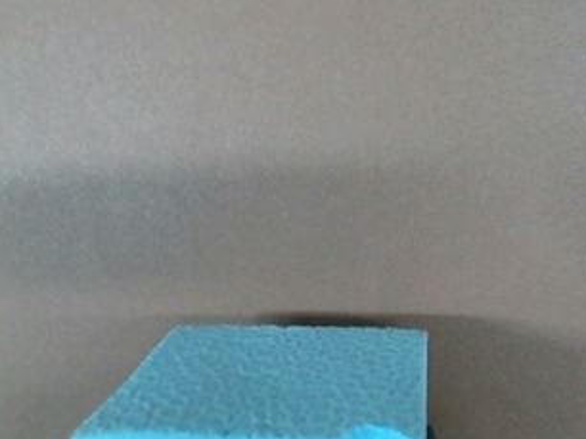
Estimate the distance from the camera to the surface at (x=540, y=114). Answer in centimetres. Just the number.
17.7
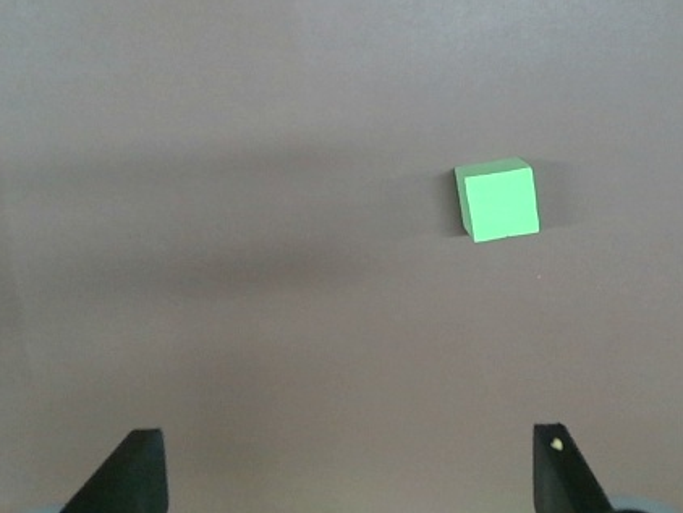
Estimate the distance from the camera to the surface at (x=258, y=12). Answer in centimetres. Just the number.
55.5
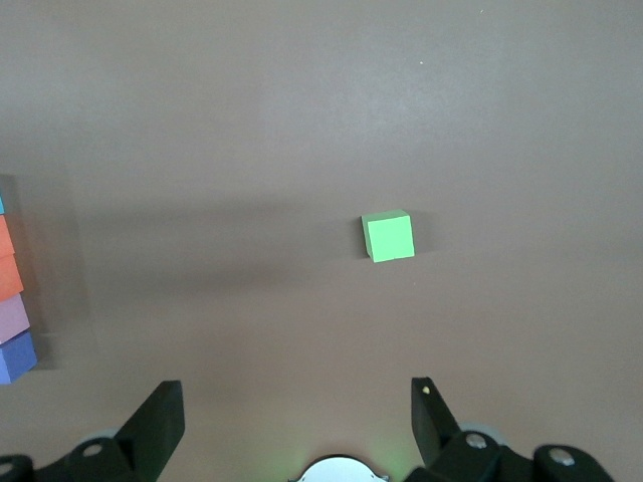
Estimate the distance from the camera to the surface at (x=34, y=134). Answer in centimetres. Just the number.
55.9
